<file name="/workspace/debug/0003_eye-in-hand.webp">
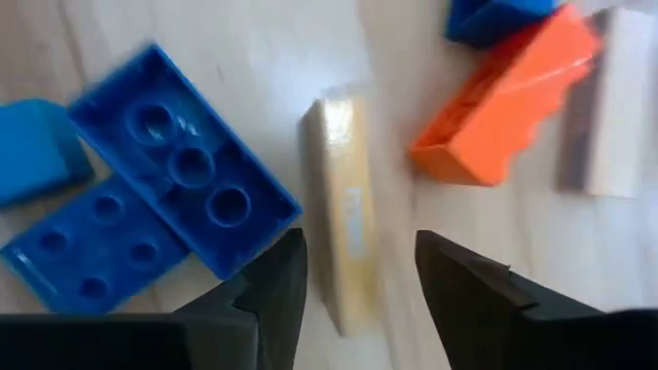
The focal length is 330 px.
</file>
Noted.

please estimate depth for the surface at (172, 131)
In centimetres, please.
Measured from the camera, the surface at (172, 131) is 9.6 centimeters away.
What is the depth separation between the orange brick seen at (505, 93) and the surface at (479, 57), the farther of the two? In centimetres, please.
Measured from the camera, the surface at (479, 57) sits behind the orange brick seen at (505, 93) by 3.1 centimeters.
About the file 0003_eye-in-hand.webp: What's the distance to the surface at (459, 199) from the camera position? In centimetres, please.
The distance between the lens and the surface at (459, 199) is 14.1 centimeters.
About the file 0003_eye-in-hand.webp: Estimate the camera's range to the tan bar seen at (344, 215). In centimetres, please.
The camera sees the tan bar seen at (344, 215) at a depth of 10.6 centimeters.
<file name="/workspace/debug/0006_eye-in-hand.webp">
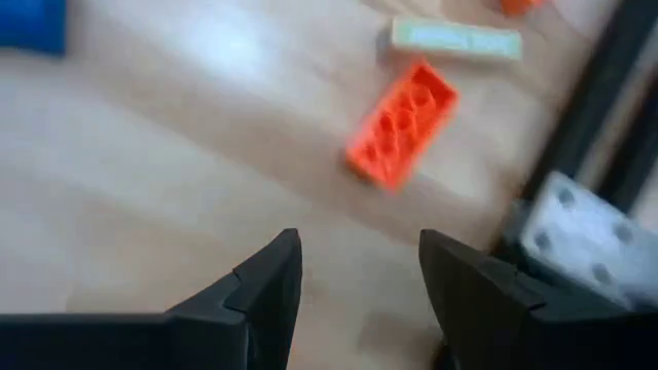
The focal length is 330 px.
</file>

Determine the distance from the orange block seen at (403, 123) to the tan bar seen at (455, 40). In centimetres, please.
The orange block seen at (403, 123) and the tan bar seen at (455, 40) sit about 5.7 centimeters from each other.
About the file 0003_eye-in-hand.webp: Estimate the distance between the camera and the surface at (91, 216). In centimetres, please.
The surface at (91, 216) sits 9.5 centimeters from the camera.
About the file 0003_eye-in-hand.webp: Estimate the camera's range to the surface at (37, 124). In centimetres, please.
The distance from the camera to the surface at (37, 124) is 9.6 centimeters.
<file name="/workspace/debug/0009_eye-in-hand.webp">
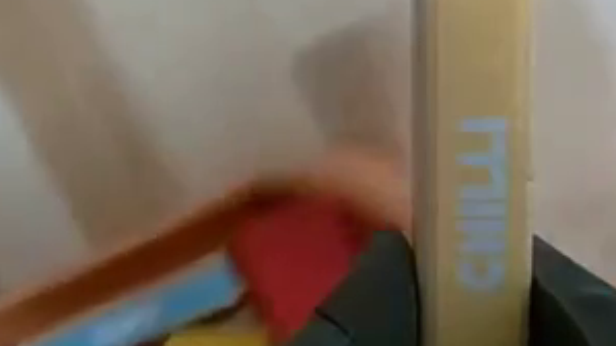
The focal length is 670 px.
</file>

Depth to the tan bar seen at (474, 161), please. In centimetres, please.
Relative to the camera, the tan bar seen at (474, 161) sits at a depth of 7.8 centimeters.
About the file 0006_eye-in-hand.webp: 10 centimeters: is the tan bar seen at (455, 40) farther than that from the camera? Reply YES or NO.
YES
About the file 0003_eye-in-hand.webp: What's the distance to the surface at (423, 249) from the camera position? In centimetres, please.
From the look of it, the surface at (423, 249) is 10.0 centimeters from the camera.
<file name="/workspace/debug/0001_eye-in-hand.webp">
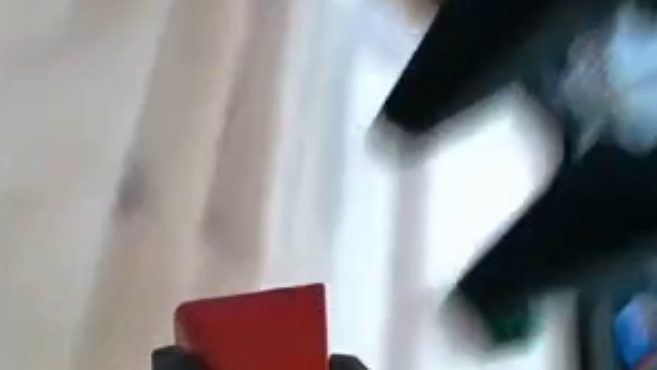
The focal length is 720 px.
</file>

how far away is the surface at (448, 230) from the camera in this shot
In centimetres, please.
The estimated depth of the surface at (448, 230) from the camera is 49.0 centimeters.
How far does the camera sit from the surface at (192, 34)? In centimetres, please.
The range from the camera to the surface at (192, 34) is 35.3 centimeters.
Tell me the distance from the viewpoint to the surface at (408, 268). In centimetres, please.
The picture puts the surface at (408, 268) at a depth of 43.5 centimeters.
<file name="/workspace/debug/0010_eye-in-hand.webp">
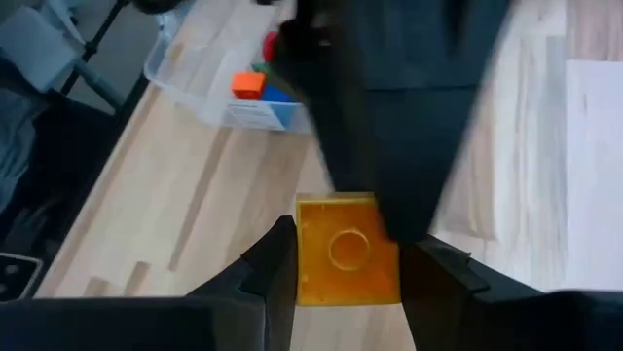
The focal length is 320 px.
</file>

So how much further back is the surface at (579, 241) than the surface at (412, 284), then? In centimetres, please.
The depth gap between the surface at (412, 284) and the farther surface at (579, 241) is 14.7 centimeters.
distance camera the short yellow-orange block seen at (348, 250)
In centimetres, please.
The camera is separated from the short yellow-orange block seen at (348, 250) by 9.5 centimeters.
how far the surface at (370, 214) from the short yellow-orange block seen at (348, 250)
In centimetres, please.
The Euclidean distance from the surface at (370, 214) to the short yellow-orange block seen at (348, 250) measures 1.3 centimeters.
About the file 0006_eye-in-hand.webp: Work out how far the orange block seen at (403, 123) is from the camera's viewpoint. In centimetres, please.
The camera depth at the orange block seen at (403, 123) is 18.4 centimeters.
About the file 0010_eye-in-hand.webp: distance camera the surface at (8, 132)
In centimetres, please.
From where the picture was taken, the surface at (8, 132) is about 38.8 centimeters away.
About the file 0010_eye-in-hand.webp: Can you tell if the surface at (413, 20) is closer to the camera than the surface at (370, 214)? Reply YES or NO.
YES
